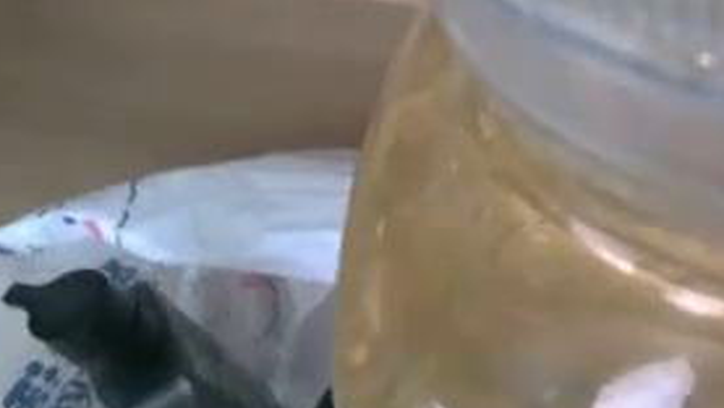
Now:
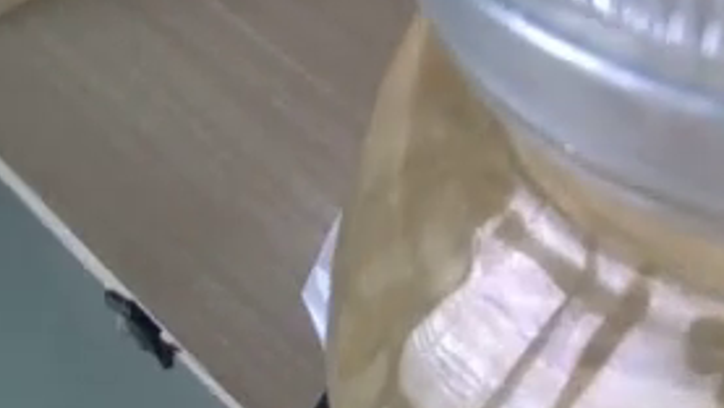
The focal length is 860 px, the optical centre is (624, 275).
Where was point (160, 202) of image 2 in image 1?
out of view
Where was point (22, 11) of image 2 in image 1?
out of view
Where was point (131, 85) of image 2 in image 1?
out of view
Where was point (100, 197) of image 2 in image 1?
out of view
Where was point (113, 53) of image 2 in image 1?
out of view
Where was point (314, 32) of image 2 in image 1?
out of view
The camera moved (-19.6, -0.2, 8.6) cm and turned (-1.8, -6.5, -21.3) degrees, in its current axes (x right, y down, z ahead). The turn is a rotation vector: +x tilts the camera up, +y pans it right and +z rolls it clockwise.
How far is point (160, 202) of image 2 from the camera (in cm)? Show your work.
Same point in image 1: out of view, so can't triangulate
Depth ≈ 38.0 cm
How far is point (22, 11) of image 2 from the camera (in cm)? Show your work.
Same point in image 1: out of view, so can't triangulate
Depth ≈ 45.8 cm
